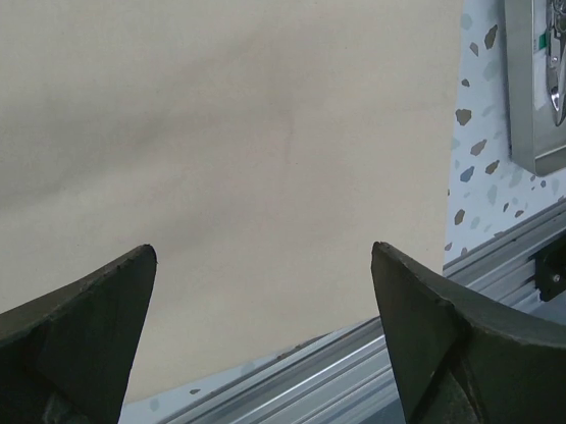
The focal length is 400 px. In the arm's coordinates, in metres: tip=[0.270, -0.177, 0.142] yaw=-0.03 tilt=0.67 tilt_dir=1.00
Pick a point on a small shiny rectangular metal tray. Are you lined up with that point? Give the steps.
Small shiny rectangular metal tray: at (546, 148)
Going straight down, the gripper lands at: (197, 169)
Gap right in the image ≈ 0.355 m
Gap up in the image ≈ -0.009 m (as if seen from straight overhead; perspective puts the point's pixel above the landing spot)
Image right, in the arm's axes = (cos(yaw), sin(yaw)) = (cos(-0.03), sin(-0.03)) = (1.000, -0.030)
Image up, in the arm's axes = (-sin(yaw), cos(yaw)) = (0.030, 1.000)
Move = gap right · image right + gap up · image up = 0.355 · (1.000, -0.030) + (-0.009) · (0.030, 1.000) = (0.355, -0.020) m
Goal = tip + move = (0.270, -0.177) + (0.355, -0.020) = (0.625, -0.197) m
Distance to move = √(0.355² + (-0.020)²) = 0.356 m
Lined up (within 0.02 m)? 0.356 ≥ 0.02, so no
